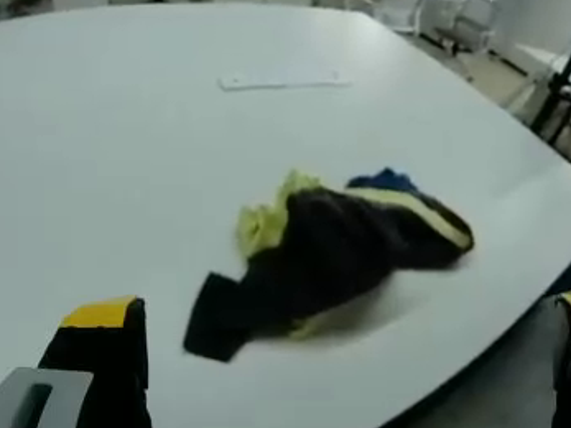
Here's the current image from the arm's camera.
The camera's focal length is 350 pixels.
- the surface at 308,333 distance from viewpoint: 0.326 m.
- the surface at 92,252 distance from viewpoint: 0.342 m.
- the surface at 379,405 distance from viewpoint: 0.281 m.
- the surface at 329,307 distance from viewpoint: 0.311 m.
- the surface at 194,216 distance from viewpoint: 0.405 m.
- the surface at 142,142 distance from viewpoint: 0.475 m.
